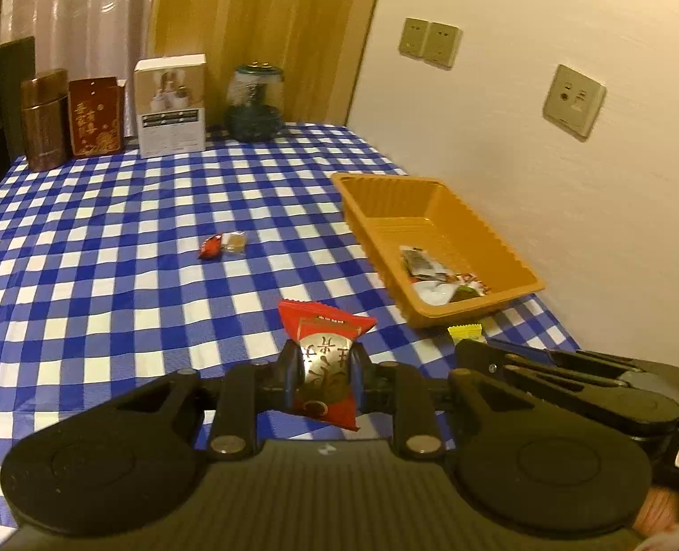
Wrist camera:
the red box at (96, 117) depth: 45.2 centimetres
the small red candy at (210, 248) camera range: 37.1 centimetres
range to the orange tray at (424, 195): 53.2 centimetres
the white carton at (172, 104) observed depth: 49.1 centimetres
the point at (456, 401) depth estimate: 8.7 centimetres
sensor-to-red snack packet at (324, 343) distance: 14.6 centimetres
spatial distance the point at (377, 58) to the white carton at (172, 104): 48.6 centimetres
